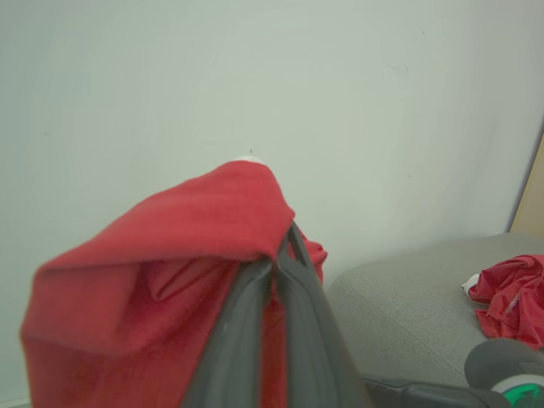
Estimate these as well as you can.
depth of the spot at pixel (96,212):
50.2cm.
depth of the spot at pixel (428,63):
77.3cm.
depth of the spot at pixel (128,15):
44.4cm.
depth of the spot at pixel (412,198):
92.4cm.
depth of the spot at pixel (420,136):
85.2cm.
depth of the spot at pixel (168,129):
52.4cm.
